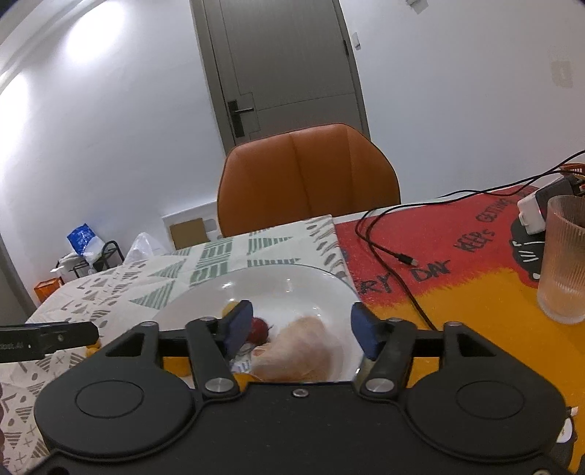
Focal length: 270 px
Find the depth of point <119, 223>.
1: 377 mm
2: 180 mm
3: 788 mm
4: 1650 mm
=> 4
How far is point <344, 129> from point <450, 52>?
1: 947 mm
2: 2003 mm
3: 448 mm
4: 4238 mm
=> 3
Please report the distance between the lens and point <483, 110>.
1: 575 mm
2: 285 mm
=> 1
What distance separates point <96, 301> from the camera?
1: 1374 mm
2: 712 mm
3: 369 mm
=> 3
Looking at this photo, what's the depth of point <450, 52>?
1: 1301 mm
2: 596 mm
=> 2
How far from the camera would you say point <344, 129> is?
1: 1271 mm
2: 411 mm
3: 2234 mm
4: 723 mm
=> 4
What is the distance between the camera and point <389, 264>?
1: 831 mm
2: 516 mm
3: 320 mm
=> 3
